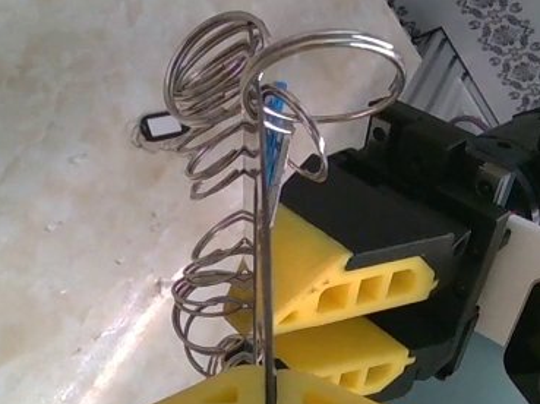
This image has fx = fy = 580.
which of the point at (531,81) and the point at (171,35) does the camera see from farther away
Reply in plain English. Comparing the point at (171,35) and the point at (531,81), the more distant object is the point at (531,81).
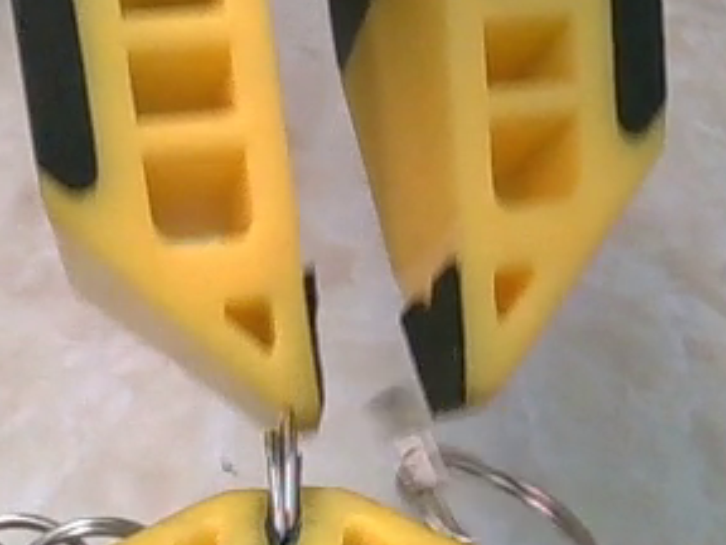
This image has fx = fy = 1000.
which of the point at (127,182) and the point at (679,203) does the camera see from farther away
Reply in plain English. Comparing the point at (679,203) and the point at (127,182), the more distant object is the point at (679,203).
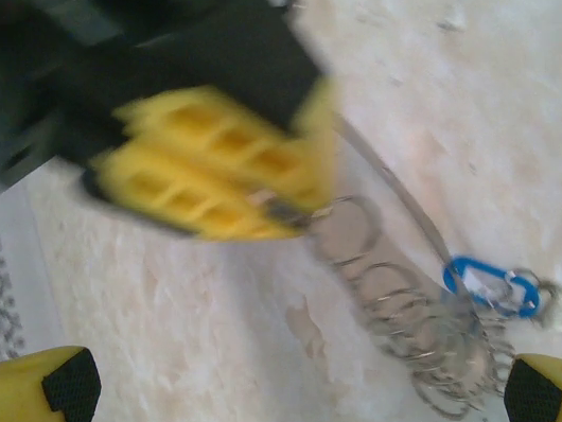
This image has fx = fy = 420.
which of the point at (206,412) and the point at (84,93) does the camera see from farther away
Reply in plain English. Comparing the point at (84,93) and the point at (206,412), the more distant object is the point at (206,412).
